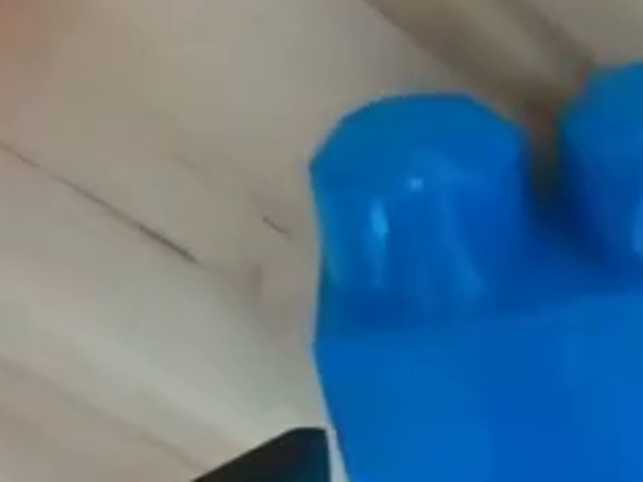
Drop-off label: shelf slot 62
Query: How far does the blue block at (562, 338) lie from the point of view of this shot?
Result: ~101 millimeters
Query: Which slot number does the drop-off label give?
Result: The label gives slot 62.
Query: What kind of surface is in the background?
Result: It looks like a pale wooden surface with some dark streaks in it.
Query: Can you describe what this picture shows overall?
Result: A shiny bright blue object with rounded bumps on top fills much of the right side of this blurry close-up. Behind it is a pale, wood-like surface with dark streaks, and a black shape pokes in at the bottom edge.
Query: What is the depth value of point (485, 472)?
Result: ~109 millimeters
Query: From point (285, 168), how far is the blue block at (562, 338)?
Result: ~48 millimeters
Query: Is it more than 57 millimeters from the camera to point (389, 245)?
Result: yes
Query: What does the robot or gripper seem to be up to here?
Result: Possibly reaching for an object
